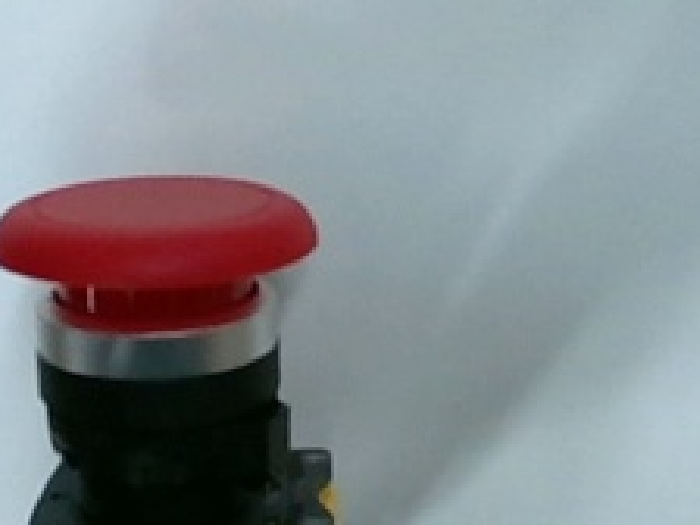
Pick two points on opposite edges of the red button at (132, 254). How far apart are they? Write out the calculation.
Physical span ~ 3.9 cm
Endpoints: (2, 262), (317, 243)
Span in pixels = sqrt((317 - 2)**2 + (262 - 243)**2) = 316 px
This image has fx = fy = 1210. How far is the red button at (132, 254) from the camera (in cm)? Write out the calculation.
Depth = focal length * physical span / span in pixels = 1210 * 3.9 / 316 = 14.9 cm
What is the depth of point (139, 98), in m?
0.190
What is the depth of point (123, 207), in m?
0.159
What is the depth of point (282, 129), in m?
0.191
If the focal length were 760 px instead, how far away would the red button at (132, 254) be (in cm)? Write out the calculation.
Depth = focal length * physical span / span in pixels = 760 * 3.9 / 316 = 9.4 cm
